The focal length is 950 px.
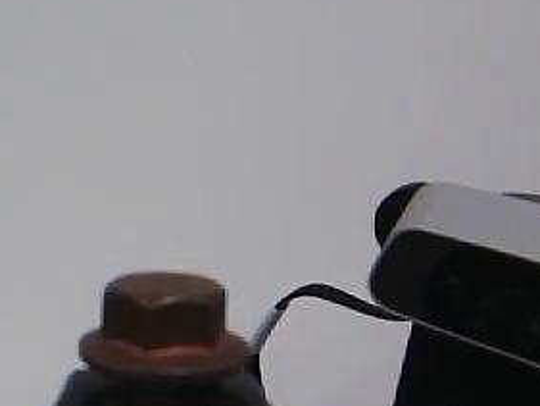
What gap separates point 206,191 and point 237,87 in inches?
2.78

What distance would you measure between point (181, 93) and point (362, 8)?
118mm

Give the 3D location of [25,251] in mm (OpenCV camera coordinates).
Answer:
(-166, 33, 634)

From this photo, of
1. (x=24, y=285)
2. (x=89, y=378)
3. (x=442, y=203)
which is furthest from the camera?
(x=24, y=285)

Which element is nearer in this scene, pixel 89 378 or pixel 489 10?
pixel 89 378

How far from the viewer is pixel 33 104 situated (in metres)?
0.599

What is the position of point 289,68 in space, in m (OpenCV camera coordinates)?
(0.011, -0.080, 0.569)

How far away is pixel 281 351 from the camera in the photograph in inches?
24.91

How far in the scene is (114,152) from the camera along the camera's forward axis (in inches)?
23.70

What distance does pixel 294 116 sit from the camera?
0.578 meters

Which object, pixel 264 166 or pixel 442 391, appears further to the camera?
pixel 264 166

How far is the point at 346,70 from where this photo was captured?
1.855ft

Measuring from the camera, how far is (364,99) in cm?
57.0

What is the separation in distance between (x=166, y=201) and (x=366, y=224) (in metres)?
0.126

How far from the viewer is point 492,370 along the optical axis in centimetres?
20.8

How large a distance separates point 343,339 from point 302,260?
0.192ft

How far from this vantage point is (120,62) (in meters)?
0.582

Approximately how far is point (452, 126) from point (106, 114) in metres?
0.209

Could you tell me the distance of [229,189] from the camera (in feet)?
1.968

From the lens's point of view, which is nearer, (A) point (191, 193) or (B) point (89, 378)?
(B) point (89, 378)

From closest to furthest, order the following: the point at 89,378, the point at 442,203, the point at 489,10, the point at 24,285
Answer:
the point at 89,378 < the point at 442,203 < the point at 489,10 < the point at 24,285

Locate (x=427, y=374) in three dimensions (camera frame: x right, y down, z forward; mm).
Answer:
(34, 37, 215)

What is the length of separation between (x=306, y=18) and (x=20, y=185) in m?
0.219
